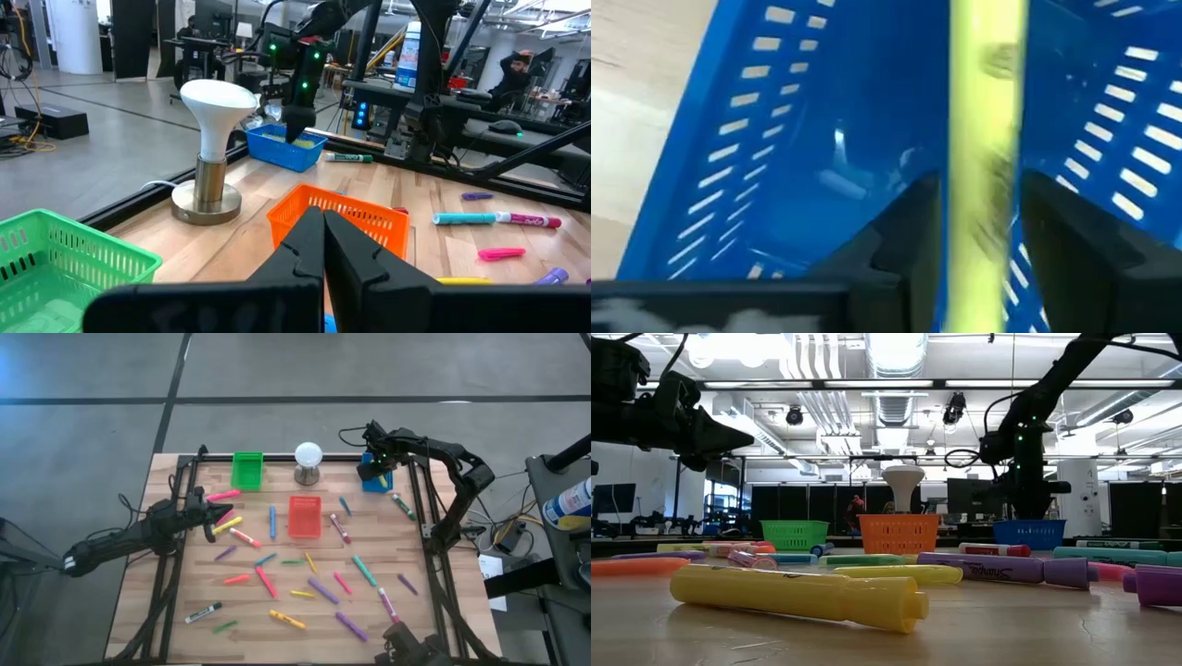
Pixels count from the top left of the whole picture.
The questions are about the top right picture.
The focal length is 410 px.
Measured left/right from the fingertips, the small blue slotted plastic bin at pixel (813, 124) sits 5.7cm to the left.
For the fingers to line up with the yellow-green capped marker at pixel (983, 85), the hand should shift 0.3cm to the left.
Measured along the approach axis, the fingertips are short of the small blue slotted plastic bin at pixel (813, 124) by 3.7cm.
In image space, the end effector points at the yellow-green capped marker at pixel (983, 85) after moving up.
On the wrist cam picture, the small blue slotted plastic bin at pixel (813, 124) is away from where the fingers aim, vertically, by 0.4cm up.
